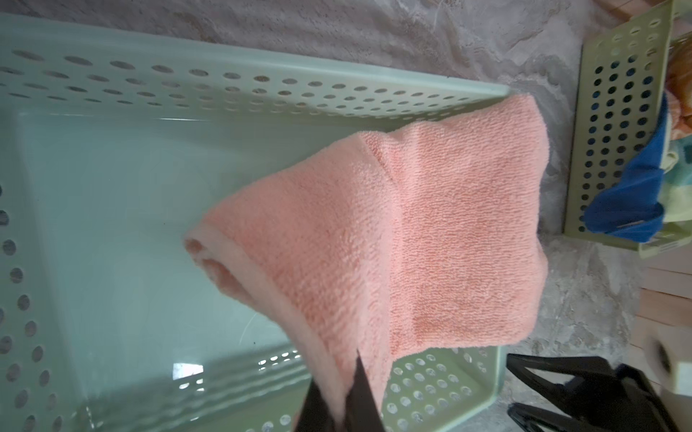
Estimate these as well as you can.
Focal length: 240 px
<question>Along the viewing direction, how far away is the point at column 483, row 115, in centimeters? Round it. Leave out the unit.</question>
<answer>17</answer>
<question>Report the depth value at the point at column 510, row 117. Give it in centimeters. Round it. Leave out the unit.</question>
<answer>17</answer>
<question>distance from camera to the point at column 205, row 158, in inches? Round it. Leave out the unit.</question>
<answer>7</answer>
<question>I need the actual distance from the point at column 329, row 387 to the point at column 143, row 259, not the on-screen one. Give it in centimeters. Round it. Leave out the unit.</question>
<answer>17</answer>
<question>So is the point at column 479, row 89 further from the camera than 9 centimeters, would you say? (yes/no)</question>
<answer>Yes.</answer>
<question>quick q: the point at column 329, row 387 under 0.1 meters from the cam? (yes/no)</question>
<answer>Yes.</answer>
